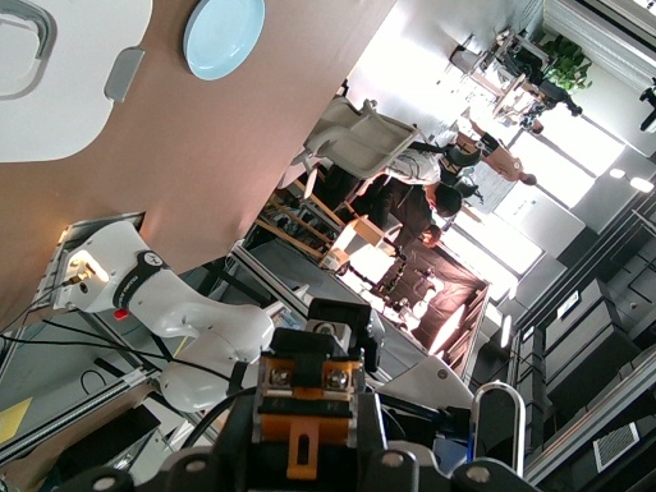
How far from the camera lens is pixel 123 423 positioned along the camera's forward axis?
181.8 centimetres

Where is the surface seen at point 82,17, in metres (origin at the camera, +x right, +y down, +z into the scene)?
(-0.226, -0.211, 0.454)

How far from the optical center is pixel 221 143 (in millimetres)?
1154

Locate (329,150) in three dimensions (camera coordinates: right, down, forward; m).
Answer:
(0.007, -0.456, 2.348)

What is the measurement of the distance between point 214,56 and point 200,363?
0.552 m

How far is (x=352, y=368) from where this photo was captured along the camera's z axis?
14.4 centimetres

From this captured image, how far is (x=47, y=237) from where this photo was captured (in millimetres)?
882

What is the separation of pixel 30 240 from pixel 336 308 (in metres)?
0.713

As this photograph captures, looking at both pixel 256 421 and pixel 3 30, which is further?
pixel 3 30

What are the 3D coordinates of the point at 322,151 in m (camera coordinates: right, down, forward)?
(-0.023, -0.451, 2.353)

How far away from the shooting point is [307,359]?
0.144m

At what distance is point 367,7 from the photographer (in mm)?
1281

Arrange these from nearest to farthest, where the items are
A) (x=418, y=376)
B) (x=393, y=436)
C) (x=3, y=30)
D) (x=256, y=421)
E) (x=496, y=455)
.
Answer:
(x=256, y=421)
(x=496, y=455)
(x=393, y=436)
(x=418, y=376)
(x=3, y=30)

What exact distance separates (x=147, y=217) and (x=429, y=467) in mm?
1083

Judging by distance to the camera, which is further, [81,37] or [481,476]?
[81,37]

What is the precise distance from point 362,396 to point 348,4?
47.67 inches

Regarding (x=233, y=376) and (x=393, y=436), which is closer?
(x=393, y=436)

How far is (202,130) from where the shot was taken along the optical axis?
3.447 feet

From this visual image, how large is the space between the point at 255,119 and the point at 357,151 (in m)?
1.167

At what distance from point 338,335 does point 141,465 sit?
1.964 m

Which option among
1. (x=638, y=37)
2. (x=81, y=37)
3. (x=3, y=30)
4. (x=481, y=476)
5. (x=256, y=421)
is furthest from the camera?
(x=638, y=37)

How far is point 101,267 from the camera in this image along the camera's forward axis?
939 millimetres

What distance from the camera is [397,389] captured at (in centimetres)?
33.6
